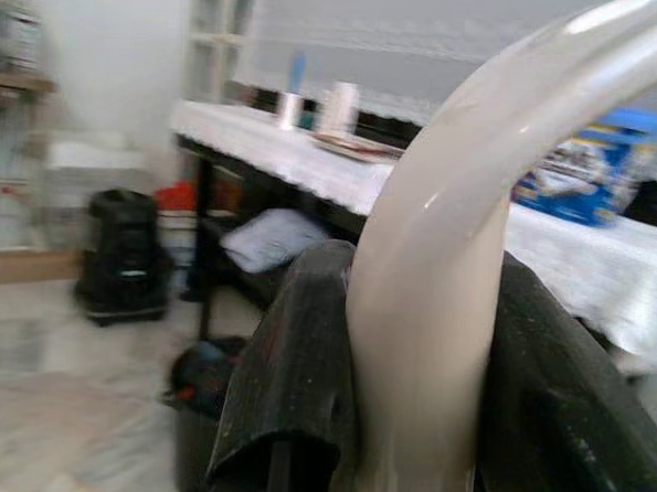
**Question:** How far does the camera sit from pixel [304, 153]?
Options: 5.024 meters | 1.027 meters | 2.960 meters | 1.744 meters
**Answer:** 1.027 meters

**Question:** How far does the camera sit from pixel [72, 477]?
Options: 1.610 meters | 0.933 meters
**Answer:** 0.933 meters

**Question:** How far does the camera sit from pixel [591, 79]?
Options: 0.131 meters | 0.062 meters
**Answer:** 0.062 meters

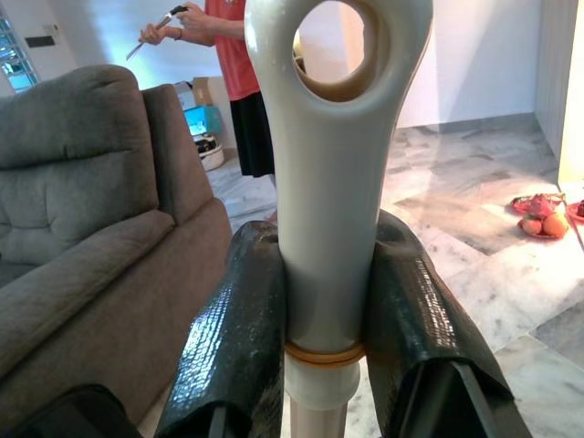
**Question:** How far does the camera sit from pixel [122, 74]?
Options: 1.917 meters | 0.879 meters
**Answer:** 0.879 meters

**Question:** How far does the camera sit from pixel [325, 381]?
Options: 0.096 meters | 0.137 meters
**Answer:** 0.096 meters

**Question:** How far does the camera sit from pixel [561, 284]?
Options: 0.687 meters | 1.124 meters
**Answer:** 1.124 meters

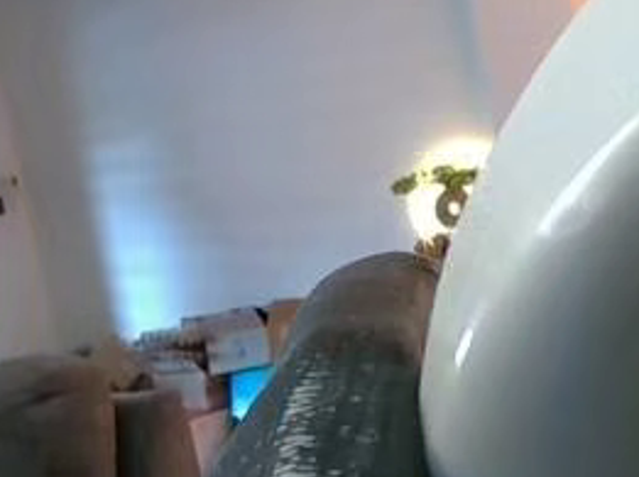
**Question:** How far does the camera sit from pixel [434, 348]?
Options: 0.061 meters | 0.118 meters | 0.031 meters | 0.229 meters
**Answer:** 0.061 meters

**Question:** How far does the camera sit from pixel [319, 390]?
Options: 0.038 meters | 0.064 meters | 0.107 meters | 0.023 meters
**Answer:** 0.064 meters

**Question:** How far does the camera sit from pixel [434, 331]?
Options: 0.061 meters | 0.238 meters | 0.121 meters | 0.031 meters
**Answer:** 0.061 meters

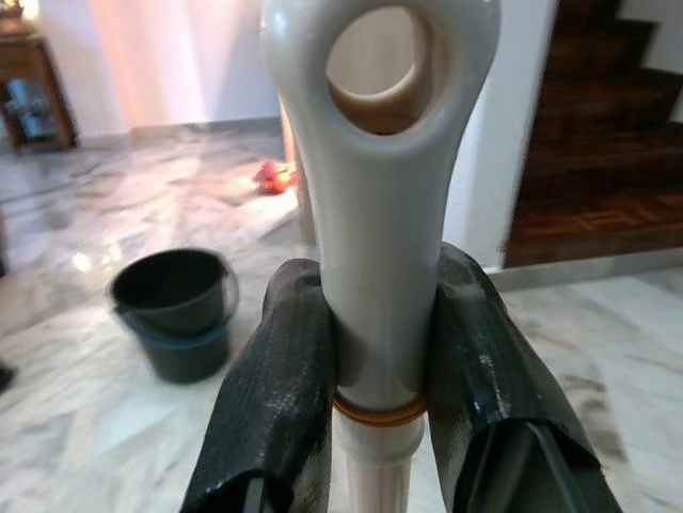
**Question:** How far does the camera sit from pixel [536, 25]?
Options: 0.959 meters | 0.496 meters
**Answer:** 0.959 meters

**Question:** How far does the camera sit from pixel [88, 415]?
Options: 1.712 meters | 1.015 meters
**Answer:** 1.015 meters

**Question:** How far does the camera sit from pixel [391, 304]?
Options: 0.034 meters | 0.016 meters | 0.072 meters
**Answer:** 0.072 meters

